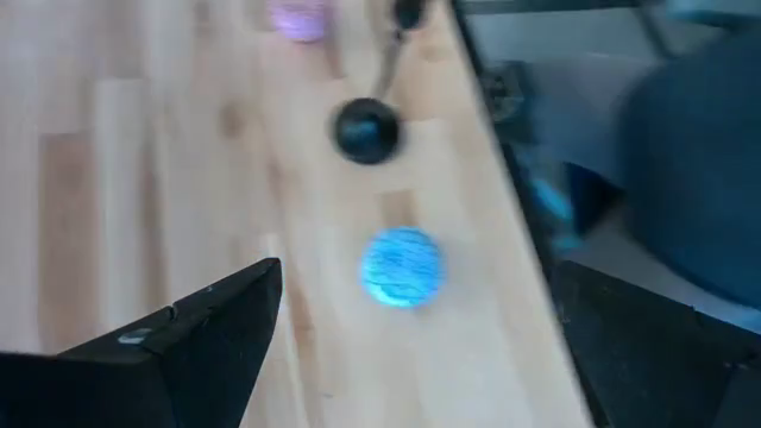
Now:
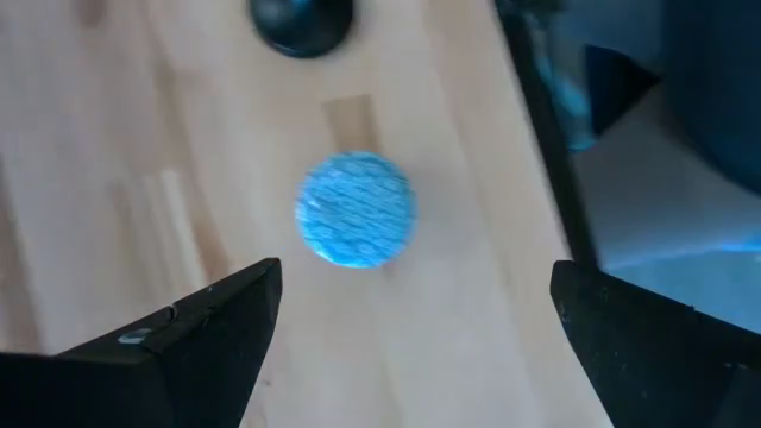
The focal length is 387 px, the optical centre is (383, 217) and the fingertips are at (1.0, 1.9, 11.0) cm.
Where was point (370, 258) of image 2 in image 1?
[413, 300]
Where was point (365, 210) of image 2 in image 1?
[411, 265]
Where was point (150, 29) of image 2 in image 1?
[267, 142]
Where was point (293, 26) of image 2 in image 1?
[362, 143]
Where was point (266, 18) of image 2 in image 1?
[344, 138]
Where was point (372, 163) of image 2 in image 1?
[416, 234]
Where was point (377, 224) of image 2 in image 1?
[419, 275]
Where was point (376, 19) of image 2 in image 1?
[413, 142]
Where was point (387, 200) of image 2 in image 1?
[426, 259]
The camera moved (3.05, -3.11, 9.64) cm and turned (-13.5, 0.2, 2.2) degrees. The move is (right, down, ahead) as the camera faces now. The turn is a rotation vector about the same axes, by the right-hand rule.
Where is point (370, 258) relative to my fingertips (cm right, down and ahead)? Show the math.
Match in image 1: (413, 300)
Lens distortion: small
With the camera's turn undone = (413, 300) rotated by (13.5, -0.2, -2.2) degrees = (412, 206)
Shift in y = 206 - 258 = -52 px
Pixels from centre = 206 - 217 = -11 px
Depth = (focal length · move down - pixels from centre · move ahead) / shift = (387 · (-3.11) - (-11) · 9.64) / (-52) = (-1203.57 - (-106.04)) / (-52) = -1097.53 / (-52) = 21.1 cm
Right of the camera = (x - centre x) · depth / focal length = (370 - 383) · 21.1 / 387 = -0.7 cm
Down from the camera = (y - centre y) · depth / focal length = (258 - 217) · 21.1 / 387 = 2.2 cm
From the fingertips = (right, down, depth) - fingertips = (-0.7, 2.2, 21.1) - (1.0, 1.9, 11.0) = (-1.7, 0.3, 10.1) cm
If I closed now, would that point be between the fingertips? no
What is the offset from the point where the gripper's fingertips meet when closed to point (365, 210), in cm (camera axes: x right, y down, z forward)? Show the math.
Match in image 1: (411, 265)
Lens distortion: small
With the camera's turn undone = (411, 265) rotated by (13.5, -0.2, -2.2) degrees = (410, 172)
Shift in x = 410 - 365 = 45 px
Pixels from centre = 410 - 383 = 27 px
Depth = (focal length · move right - pixels from centre · move ahead) / shift = (387 · 3.05 - 27 · 9.64) / 45 = (1180.35 - 260.28) / 45 = 920.07 / 45 = 20.4 cm
Right of the camera = (x - centre x) · depth / focal length = (365 - 383) · 20.4 / 387 = -0.9 cm
Down from the camera = (y - centre y) · depth / focal length = (210 - 217) · 20.4 / 387 = -0.4 cm
From the fingertips = (right, down, depth) - fingertips = (-0.9, -0.4, 20.4) - (1.0, 1.9, 11.0) = (-1.9, -2.3, 9.4) cm
If I closed now, would that point be between the fingertips? no
